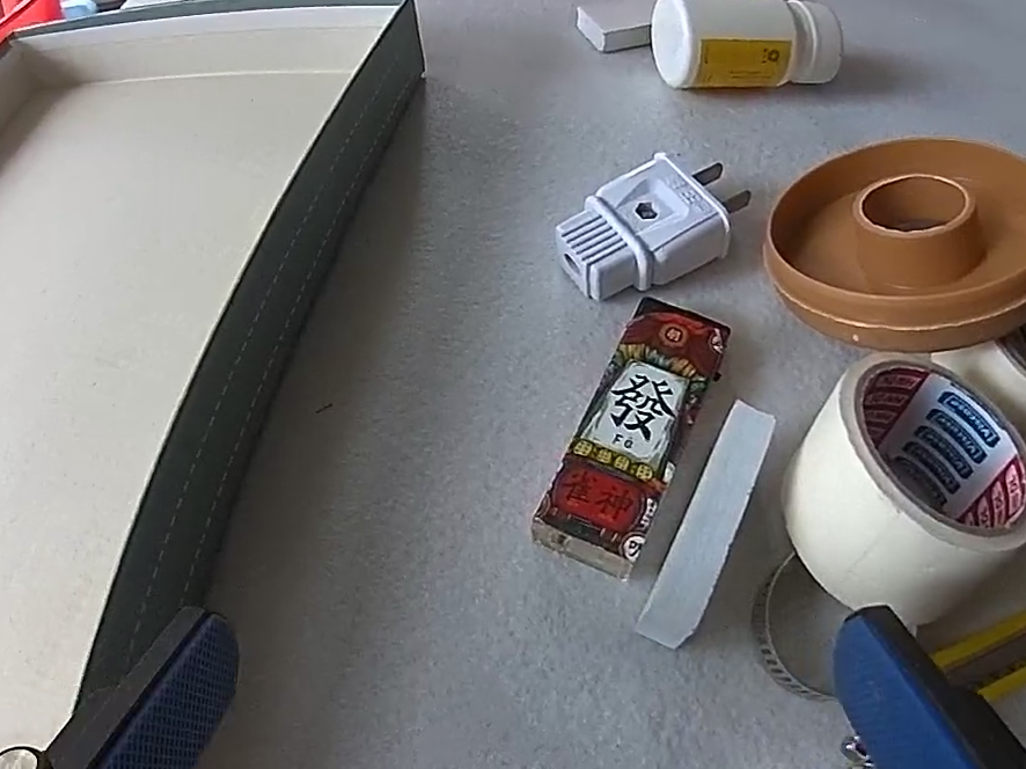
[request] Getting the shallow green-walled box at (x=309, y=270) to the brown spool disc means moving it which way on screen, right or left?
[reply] right
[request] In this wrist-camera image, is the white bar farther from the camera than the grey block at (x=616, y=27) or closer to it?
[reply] closer
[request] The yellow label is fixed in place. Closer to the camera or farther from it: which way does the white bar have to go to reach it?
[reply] farther
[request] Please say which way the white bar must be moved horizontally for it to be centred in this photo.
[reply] left
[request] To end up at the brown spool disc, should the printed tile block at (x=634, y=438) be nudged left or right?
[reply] right
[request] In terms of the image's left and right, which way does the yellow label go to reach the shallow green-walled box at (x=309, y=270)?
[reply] left
